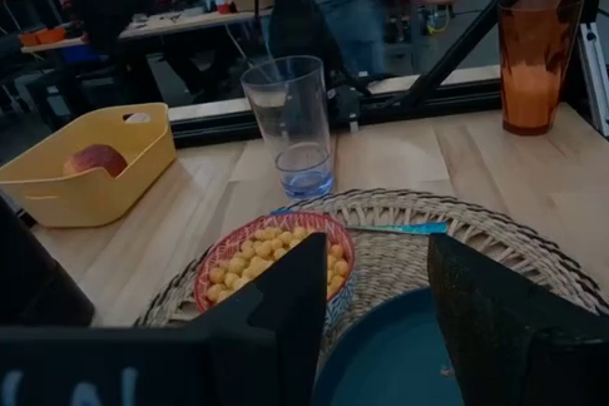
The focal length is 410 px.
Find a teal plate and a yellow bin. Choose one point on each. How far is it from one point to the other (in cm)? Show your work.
Teal plate: at (387, 367), depth ≈ 25.9 cm
Yellow bin: at (82, 199), depth ≈ 45.0 cm
Difference in the image plane ≈ 33.8 cm
Depth difference = 45.0 - 25.9 = 19.1 cm
Total distance = sqrt(difference in the image plane^2 + depth difference^2) = sqrt(33.8^2 + 19.1^2) = 38.8 cm
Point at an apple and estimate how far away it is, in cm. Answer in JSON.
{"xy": [100, 156], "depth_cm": 49.4}
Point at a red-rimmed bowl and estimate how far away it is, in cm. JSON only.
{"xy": [287, 222], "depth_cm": 34.3}
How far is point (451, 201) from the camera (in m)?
0.424
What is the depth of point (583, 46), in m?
0.517
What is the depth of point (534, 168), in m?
0.456
